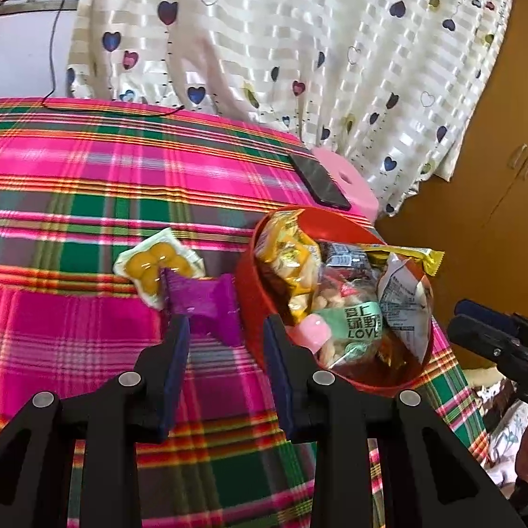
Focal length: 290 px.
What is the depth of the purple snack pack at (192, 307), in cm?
22.7
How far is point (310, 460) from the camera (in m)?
0.170
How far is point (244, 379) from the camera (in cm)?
21.0
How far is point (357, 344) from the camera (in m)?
0.208
